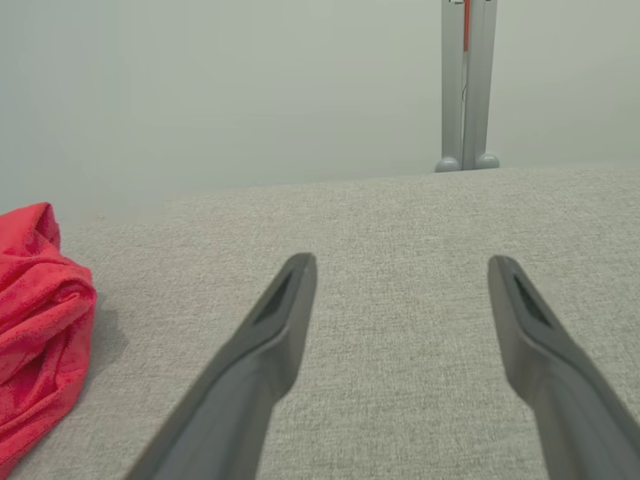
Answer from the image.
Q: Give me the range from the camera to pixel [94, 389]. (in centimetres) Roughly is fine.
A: Depth: 22cm.
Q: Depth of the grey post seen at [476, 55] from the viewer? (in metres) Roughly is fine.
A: Roughly 0.60m from the viewpoint.
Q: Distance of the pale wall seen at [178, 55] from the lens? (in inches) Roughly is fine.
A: It's about 24in away.
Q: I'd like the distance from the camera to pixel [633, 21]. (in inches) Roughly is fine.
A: It's roughly 22in from the lens.
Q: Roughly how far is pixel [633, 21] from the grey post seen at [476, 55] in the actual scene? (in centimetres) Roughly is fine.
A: Straight line: 23cm.
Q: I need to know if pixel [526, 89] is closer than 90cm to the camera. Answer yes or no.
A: Yes
